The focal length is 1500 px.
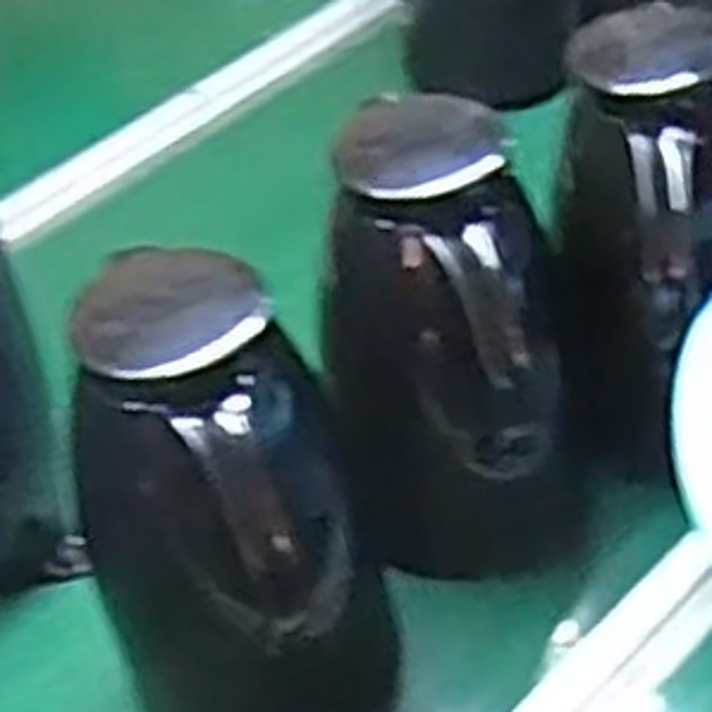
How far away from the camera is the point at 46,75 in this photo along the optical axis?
1319 mm

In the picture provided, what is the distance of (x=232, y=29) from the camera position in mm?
1365

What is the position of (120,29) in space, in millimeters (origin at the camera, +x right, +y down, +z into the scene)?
(-198, -276, 1336)

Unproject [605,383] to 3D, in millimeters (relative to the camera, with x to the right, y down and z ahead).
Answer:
(124, 13, 741)

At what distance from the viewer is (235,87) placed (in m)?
1.118

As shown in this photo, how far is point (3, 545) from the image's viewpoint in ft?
2.532

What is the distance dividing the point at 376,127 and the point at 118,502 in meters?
0.204

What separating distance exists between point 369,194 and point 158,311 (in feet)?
0.375

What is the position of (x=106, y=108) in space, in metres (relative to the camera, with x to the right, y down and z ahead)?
(-0.213, -0.211, 1.345)

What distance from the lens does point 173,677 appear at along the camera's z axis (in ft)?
2.158

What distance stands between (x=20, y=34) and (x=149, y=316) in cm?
79.5

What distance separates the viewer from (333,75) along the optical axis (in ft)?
3.522

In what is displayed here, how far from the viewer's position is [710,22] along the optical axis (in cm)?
69.3

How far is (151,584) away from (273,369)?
109 mm

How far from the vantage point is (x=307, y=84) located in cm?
107.8

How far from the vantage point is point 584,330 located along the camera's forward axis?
2.415ft
